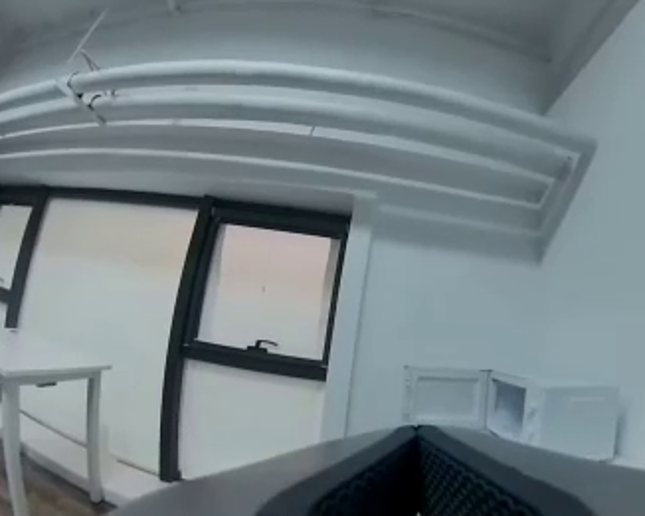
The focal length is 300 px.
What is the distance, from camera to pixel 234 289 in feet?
6.015

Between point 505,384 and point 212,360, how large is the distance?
153.5 cm

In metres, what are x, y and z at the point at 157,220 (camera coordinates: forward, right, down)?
(2.061, -1.132, -0.262)

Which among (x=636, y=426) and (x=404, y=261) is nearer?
(x=636, y=426)

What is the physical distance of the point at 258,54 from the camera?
70.04 inches

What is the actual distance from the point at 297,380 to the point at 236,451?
55.7 cm

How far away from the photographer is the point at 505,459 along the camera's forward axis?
6.3 cm

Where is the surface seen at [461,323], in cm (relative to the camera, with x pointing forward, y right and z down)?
(128.8, 65.2, 31.2)

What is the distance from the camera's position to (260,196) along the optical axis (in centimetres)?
183.1

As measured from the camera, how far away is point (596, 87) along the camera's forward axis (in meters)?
0.930

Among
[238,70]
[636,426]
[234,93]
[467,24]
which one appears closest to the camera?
[636,426]

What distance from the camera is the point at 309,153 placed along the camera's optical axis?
1658 millimetres

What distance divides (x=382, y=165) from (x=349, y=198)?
0.259 m

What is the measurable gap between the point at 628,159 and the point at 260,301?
1.932 metres

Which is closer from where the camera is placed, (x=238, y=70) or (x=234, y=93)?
(x=238, y=70)

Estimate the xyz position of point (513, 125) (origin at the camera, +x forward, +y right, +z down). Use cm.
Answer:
(101.1, 74.1, -57.6)

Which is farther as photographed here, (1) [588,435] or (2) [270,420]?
(2) [270,420]

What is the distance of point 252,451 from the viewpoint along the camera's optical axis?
1.523 m

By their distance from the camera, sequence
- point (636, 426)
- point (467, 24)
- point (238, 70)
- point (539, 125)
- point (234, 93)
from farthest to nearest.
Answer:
point (467, 24)
point (234, 93)
point (238, 70)
point (539, 125)
point (636, 426)

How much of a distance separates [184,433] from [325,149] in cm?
179.6

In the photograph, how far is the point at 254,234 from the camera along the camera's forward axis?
1915 mm

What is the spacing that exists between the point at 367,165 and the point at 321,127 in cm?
32.9

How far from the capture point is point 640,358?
21.47 inches
